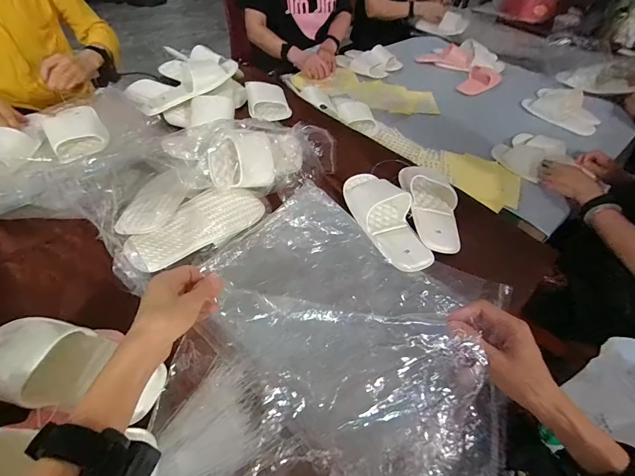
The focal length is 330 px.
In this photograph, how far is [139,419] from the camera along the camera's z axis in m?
0.366

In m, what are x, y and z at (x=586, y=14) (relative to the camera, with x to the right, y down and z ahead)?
(1.464, -1.216, 1.807)

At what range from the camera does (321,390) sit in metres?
0.406

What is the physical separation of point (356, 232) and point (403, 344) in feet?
0.717

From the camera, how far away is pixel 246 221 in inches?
21.83

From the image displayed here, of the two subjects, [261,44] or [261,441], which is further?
[261,44]

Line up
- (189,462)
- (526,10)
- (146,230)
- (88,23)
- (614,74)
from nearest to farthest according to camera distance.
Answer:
(189,462) → (146,230) → (88,23) → (614,74) → (526,10)

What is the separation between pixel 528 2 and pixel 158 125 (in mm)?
2304

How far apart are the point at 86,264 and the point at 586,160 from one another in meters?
1.235

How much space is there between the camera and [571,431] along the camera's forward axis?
0.312 meters

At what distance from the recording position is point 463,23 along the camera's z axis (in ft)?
5.543

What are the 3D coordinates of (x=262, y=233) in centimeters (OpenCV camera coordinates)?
(-9.2, -0.8, 54.8)

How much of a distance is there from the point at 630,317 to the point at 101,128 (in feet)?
4.742

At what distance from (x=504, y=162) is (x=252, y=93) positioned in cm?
76.4

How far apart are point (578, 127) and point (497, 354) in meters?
1.119

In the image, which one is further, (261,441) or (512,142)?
(512,142)

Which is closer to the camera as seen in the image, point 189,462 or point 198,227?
point 189,462

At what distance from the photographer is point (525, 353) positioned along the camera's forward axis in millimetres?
339

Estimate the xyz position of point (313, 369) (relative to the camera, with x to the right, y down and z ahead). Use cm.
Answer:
(-0.5, 16.7, 42.0)

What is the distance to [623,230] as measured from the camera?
689 mm

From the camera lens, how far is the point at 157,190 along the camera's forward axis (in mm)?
582

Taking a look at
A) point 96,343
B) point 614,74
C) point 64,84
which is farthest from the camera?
point 614,74

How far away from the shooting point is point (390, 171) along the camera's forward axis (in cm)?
70.0
